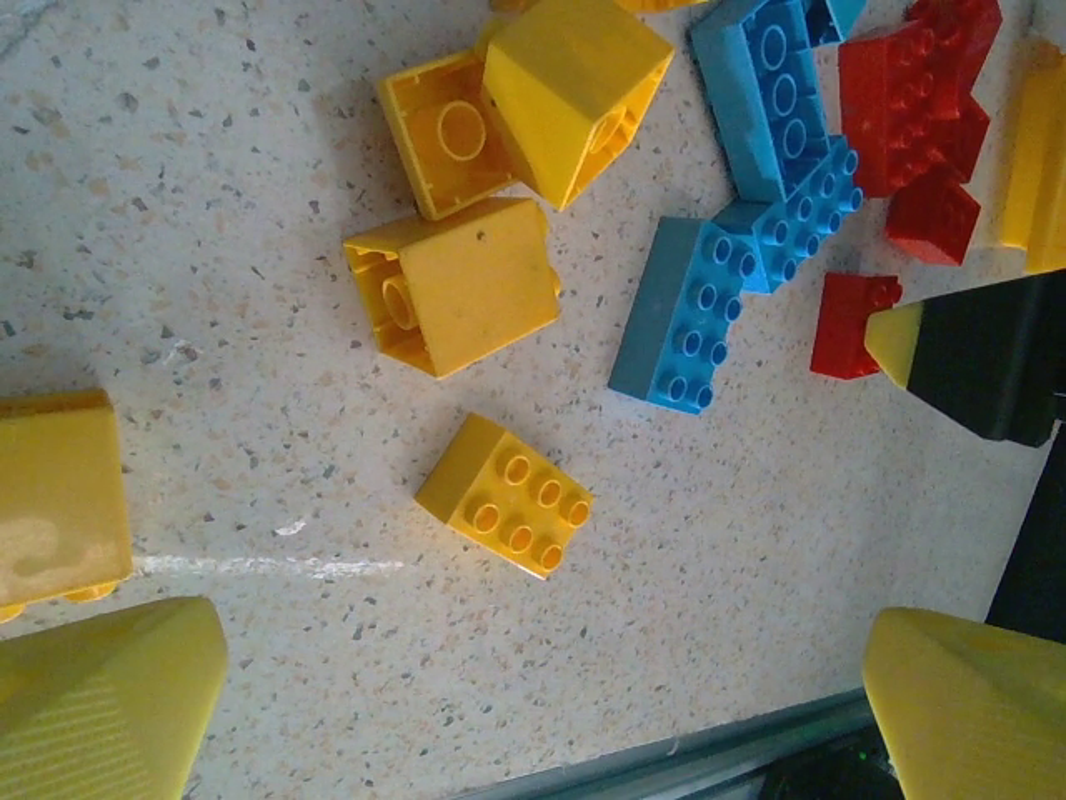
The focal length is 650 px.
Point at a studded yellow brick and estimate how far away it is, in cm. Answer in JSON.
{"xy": [457, 162], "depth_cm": 15.3}
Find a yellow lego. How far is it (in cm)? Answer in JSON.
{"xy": [493, 490], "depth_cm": 18.6}
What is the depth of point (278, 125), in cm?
14.5
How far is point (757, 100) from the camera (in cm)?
20.6
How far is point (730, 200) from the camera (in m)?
0.25
